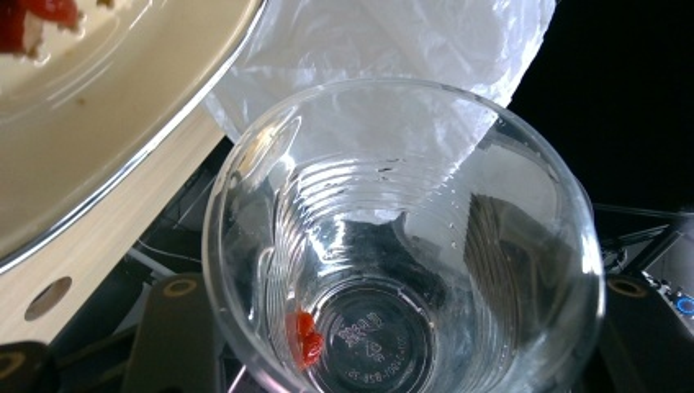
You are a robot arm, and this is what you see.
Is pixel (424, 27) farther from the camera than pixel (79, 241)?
no

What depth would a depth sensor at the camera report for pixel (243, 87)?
about 8.6 inches

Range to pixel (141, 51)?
about 4.5 inches

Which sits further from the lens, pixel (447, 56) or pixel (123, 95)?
pixel (447, 56)

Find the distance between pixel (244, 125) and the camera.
about 9.6 inches

